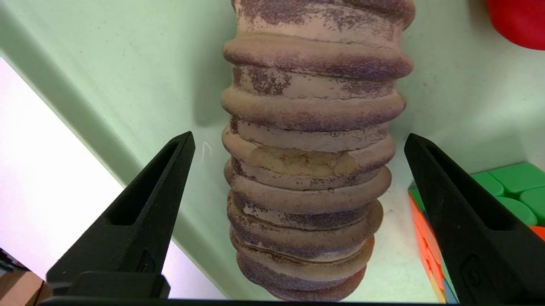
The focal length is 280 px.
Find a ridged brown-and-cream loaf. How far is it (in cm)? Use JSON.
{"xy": [311, 106], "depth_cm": 7.8}
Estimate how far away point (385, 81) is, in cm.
7.7
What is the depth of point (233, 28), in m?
0.113
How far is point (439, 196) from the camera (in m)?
0.090
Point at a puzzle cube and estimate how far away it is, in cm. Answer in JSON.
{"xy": [510, 187], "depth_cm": 11.8}
